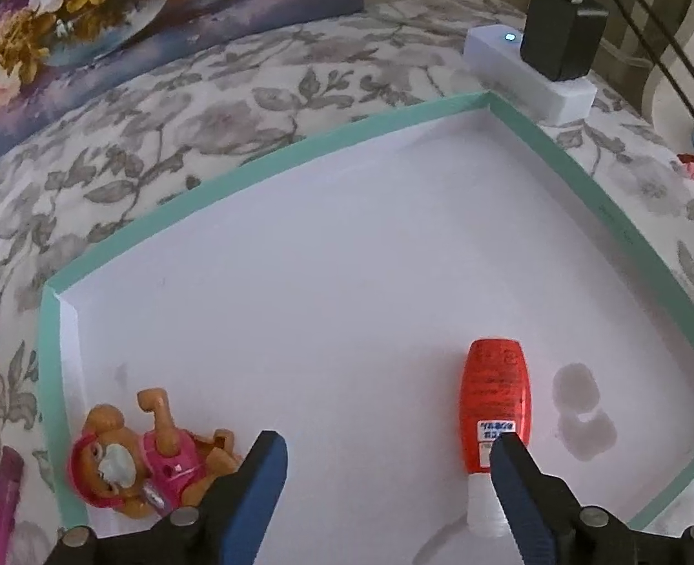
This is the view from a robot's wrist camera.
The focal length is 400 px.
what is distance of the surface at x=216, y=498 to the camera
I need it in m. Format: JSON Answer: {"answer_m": 0.078}
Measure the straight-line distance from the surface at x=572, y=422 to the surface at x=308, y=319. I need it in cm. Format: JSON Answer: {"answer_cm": 12.6}
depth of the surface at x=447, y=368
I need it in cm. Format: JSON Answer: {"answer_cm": 16.0}
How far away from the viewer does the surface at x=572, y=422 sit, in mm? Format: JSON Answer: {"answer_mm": 141}
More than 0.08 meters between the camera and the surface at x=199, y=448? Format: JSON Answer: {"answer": true}
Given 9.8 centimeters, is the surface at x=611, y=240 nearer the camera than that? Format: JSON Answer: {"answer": false}
